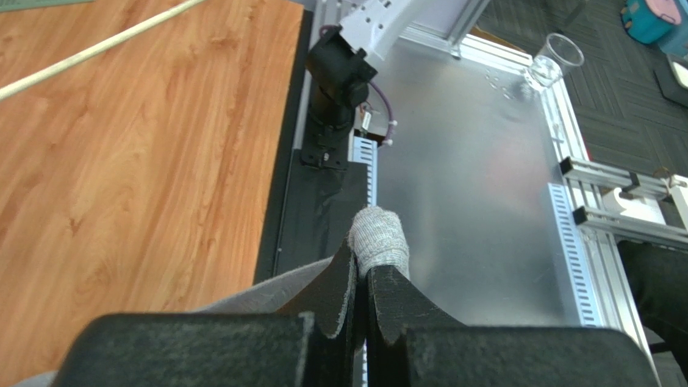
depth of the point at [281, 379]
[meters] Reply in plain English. The point at [281, 379] is at a depth of 0.032 meters.
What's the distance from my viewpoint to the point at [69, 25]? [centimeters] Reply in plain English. The distance between the lens and the point at [69, 25] is 58.5 centimeters.
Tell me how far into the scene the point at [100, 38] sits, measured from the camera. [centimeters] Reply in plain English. Seen from the camera, the point at [100, 38] lies at a depth of 59.0 centimeters.
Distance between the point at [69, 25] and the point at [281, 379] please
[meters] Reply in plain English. A string stretched from the point at [69, 25] to the point at [281, 379] would measure 0.724 meters.
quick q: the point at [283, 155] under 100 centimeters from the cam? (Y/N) Y
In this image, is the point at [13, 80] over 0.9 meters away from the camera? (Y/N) N
